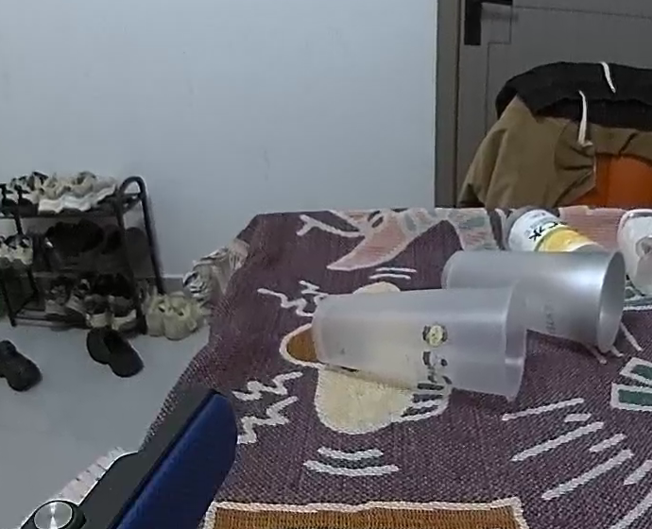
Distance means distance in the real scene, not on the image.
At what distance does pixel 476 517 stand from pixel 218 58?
173.8 cm

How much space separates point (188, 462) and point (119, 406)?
168.6cm

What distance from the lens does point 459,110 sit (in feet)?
5.88

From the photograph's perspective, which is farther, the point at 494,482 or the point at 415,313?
the point at 415,313

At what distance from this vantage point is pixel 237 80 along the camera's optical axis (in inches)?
71.17

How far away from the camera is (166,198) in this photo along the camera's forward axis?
2.00 meters

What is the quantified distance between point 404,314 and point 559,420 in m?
0.13

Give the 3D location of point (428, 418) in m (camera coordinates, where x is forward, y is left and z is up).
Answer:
(0.393, -0.068, -0.108)

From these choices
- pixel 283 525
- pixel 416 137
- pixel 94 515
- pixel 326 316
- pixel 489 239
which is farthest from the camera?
pixel 416 137

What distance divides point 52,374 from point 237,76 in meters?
1.15

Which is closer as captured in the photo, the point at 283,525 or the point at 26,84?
the point at 283,525

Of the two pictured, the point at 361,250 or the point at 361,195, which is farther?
the point at 361,195

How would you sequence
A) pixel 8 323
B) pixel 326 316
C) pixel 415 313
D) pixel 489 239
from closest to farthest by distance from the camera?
pixel 415 313, pixel 326 316, pixel 489 239, pixel 8 323

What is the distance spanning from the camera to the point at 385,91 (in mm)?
1787

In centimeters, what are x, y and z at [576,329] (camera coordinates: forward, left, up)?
(42.2, -19.3, -5.3)

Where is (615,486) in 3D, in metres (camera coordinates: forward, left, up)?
(0.303, -0.167, -0.140)

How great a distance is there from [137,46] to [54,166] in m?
0.55

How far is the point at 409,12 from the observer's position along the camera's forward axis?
5.501 feet

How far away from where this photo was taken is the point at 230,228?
202.2cm

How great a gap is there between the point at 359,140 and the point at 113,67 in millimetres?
889

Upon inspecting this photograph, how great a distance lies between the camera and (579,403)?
38.2 centimetres

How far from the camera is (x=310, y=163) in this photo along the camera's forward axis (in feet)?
6.25

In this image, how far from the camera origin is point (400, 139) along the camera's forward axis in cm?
184.7
